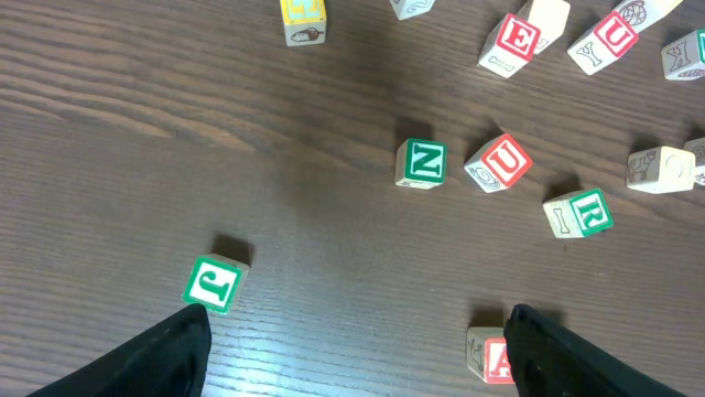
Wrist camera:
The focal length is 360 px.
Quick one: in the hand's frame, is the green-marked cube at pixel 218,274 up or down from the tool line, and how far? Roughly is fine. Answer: down by 7 cm
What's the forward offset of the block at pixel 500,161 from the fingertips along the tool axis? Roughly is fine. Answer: 17 cm
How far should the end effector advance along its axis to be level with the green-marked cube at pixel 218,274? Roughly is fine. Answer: 11 cm
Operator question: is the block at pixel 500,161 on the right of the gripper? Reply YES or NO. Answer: YES
